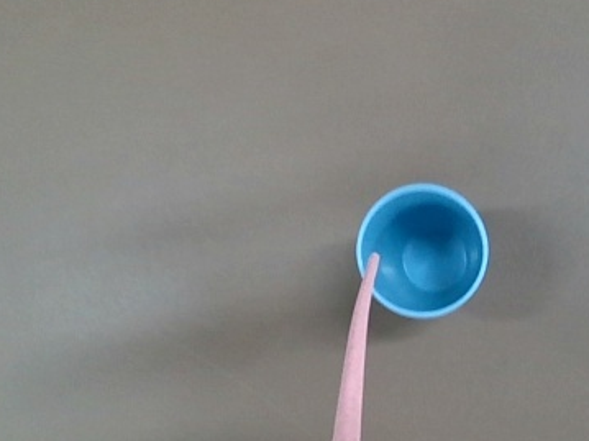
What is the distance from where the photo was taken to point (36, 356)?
1.793 ft

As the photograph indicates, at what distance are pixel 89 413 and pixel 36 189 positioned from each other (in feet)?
0.63

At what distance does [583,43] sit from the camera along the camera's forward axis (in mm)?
450

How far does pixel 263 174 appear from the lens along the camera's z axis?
50.8 centimetres

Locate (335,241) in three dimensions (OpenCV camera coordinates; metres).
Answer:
(0.032, 0.017, 0.486)

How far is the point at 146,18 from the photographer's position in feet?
1.80

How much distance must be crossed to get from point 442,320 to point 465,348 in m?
0.03

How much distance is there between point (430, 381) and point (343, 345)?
70 millimetres

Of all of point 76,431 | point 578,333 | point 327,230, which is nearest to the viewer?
point 578,333

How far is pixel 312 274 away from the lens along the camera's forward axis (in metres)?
0.49

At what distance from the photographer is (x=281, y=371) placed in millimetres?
487

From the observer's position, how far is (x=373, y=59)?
49.3 cm

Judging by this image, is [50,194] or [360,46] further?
[50,194]

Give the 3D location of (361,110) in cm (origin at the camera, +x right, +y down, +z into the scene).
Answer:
(5.3, -8.4, 49.1)

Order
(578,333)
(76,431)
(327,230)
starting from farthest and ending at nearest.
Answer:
(76,431) > (327,230) > (578,333)

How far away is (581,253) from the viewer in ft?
1.43

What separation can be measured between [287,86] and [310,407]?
250mm

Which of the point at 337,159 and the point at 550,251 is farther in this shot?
the point at 337,159

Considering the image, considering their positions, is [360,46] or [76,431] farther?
[76,431]

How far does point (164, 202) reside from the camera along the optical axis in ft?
1.73

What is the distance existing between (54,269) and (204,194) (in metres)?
0.14

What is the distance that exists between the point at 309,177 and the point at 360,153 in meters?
0.04

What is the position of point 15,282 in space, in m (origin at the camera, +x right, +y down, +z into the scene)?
(-0.229, 0.053, 0.557)
